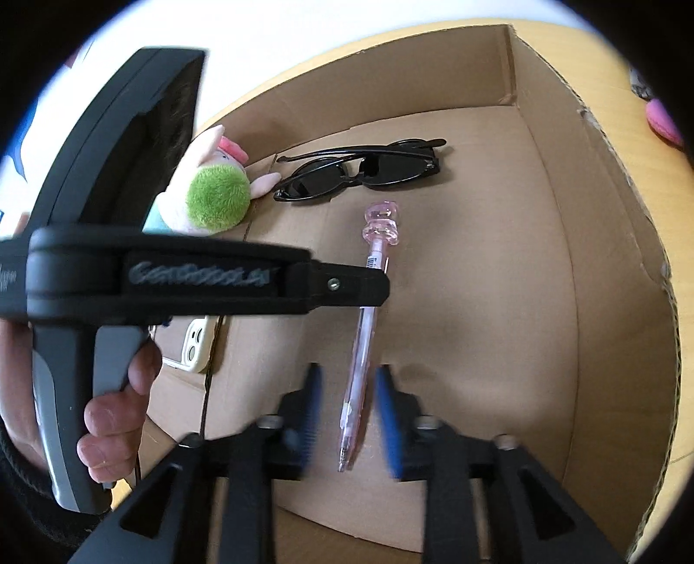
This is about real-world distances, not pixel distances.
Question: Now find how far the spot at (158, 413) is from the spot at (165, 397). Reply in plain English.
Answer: The spot at (165, 397) and the spot at (158, 413) sit about 2.8 cm from each other.

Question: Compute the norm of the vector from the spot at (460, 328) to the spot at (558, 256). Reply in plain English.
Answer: The real-world distance between the spot at (460, 328) and the spot at (558, 256) is approximately 7.4 cm.

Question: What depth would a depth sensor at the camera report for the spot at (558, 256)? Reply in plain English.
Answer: The spot at (558, 256) lies at roughly 11.7 cm from the camera.

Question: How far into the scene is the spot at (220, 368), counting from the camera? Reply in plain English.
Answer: The distance from the camera to the spot at (220, 368) is 20.4 cm.

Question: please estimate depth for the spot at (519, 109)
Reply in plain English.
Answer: The depth at the spot at (519, 109) is 15.2 cm.

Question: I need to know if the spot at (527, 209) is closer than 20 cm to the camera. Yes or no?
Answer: Yes.

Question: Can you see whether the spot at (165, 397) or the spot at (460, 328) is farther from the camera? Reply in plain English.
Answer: Of the pair the spot at (165, 397) and the spot at (460, 328), the one farther out is the spot at (165, 397).

